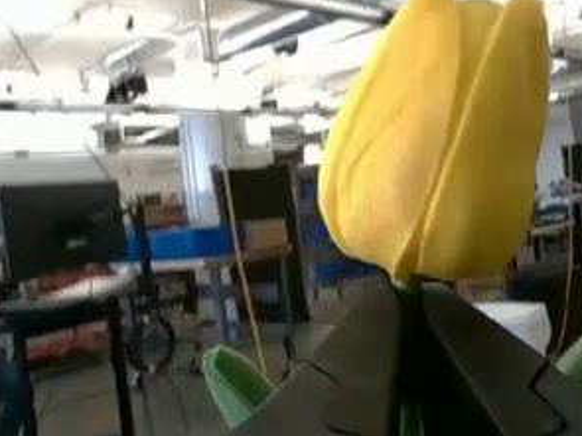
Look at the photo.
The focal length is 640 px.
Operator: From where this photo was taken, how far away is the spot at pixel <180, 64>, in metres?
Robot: The distance from the camera to the spot at pixel <180, 64> is 5.858 metres.
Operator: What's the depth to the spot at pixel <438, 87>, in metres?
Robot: Seen from the camera, the spot at pixel <438, 87> lies at a depth of 0.091 metres.
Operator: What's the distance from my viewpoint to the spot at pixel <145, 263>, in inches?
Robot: The range from the camera to the spot at pixel <145, 263> is 125.4 inches.
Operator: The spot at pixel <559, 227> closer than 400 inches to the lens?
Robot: yes
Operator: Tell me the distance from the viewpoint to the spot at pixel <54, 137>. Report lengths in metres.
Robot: The spot at pixel <54, 137> is at a depth of 5.561 metres.
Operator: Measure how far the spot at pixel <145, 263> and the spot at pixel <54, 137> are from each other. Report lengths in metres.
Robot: From the spot at pixel <145, 263> to the spot at pixel <54, 137> it is 2.846 metres.
